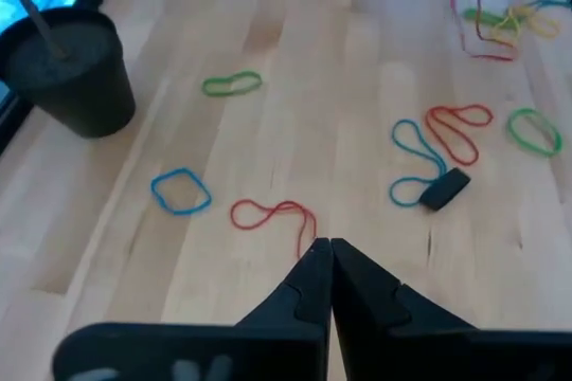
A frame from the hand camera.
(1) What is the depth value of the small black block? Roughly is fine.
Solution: 35 cm
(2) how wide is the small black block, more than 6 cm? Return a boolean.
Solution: false
